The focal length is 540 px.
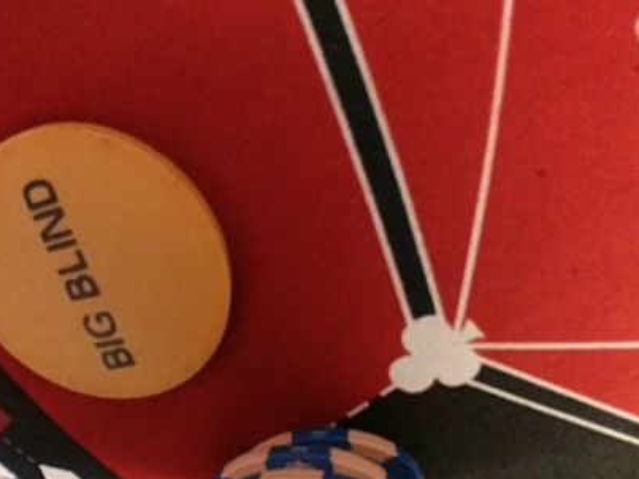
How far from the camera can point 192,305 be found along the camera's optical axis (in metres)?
0.08

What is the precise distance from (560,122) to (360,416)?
0.197ft

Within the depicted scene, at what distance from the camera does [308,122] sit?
72 mm

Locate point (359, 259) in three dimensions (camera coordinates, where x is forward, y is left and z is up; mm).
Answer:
(81, -6, -3)

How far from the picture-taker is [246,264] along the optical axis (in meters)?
0.08

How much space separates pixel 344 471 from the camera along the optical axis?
0.273 feet

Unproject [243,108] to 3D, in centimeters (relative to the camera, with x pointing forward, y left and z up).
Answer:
(7.2, 1.0, 1.8)

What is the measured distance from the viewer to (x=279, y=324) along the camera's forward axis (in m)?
0.09

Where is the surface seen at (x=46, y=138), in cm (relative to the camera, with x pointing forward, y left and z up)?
(7.1, 3.9, 1.5)

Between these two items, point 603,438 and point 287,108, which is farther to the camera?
point 603,438

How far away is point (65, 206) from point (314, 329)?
1.70 inches

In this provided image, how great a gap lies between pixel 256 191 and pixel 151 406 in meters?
0.05

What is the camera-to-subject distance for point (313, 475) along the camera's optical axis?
81 mm

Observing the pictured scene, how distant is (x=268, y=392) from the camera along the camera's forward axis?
0.301 feet

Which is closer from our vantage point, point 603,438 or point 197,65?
point 197,65

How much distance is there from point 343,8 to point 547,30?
0.03 metres

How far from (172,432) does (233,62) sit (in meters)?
0.07

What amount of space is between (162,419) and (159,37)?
0.07 metres

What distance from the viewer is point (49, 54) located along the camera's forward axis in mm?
68

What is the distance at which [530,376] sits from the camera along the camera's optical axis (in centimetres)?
9.0
